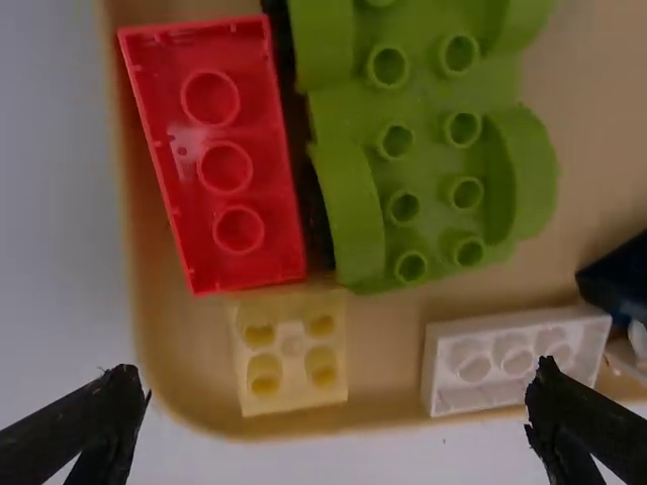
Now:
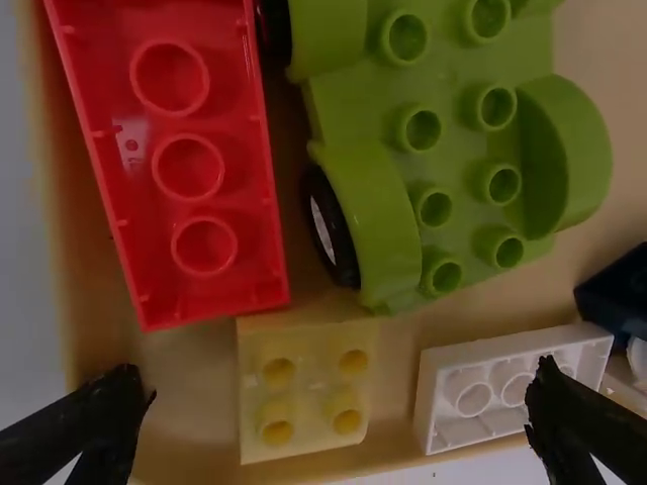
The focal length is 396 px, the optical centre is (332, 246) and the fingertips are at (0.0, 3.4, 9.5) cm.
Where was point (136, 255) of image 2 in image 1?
[187, 236]
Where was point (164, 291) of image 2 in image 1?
[207, 265]
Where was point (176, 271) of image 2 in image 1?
[217, 250]
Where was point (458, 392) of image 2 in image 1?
[459, 362]
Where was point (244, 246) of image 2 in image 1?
[269, 229]
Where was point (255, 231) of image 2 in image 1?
[278, 218]
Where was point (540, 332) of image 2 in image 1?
[540, 312]
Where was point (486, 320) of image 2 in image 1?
[488, 300]
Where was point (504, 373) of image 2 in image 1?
[504, 347]
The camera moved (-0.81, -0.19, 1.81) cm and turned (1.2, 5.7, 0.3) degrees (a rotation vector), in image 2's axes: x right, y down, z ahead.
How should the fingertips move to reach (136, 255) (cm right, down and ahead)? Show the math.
Match in image 1: (187, 236)
Lens distortion: small
With the camera's turn undone = (187, 236) rotated by (-1.2, -5.7, -0.3) degrees = (140, 245)
Disparity in y = 245 - 255 = -10 px
Pixels from centre = 245 - 246 = -1 px
Depth = (focal length * move down - pixels from centre * move ahead) / disparity = (396 * (-0.19) - (-1) * 1.81) / (-10) = (-75.24 - (-1.81)) / (-10) = -73.43 / (-10) = 7.3 cm
Right of the camera = (x - centre x) * depth / focal length = (136 - 332) * 7.3 / 396 = -3.6 cm
Down from the camera = (y - centre y) * depth / focal length = (255 - 246) * 7.3 / 396 = 0.2 cm
Offset = (right, down, depth) - fingertips = (-3.6, 0.2, 7.3) - (0.0, 3.4, 9.5) = (-3.6, -3.2, -2.2) cm
Is that point where the fingertips would close? no
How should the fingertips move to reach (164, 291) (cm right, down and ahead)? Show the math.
Match in image 1: (207, 265)
Lens distortion: small
With the camera's turn undone = (207, 265) rotated by (-1.2, -5.7, -0.3) degrees = (162, 275)
Disparity in y = 275 - 291 = -16 px
Pixels from centre = 275 - 246 = 29 px
Depth = (focal length * move down - pixels from centre * move ahead) / disparity = (396 * (-0.19) - 29 * 1.81) / (-16) = (-75.24 - 52.49) / (-16) = -127.73 / (-16) = 8.0 cm
Right of the camera = (x - centre x) * depth / focal length = (164 - 332) * 8.0 / 396 = -3.4 cm
Down from the camera = (y - centre y) * depth / focal length = (291 - 246) * 8.0 / 396 = 0.9 cm
Offset = (right, down, depth) - fingertips = (-3.4, 0.9, 8.0) - (0.0, 3.4, 9.5) = (-3.4, -2.5, -1.5) cm
Is that point where the fingertips would close? no
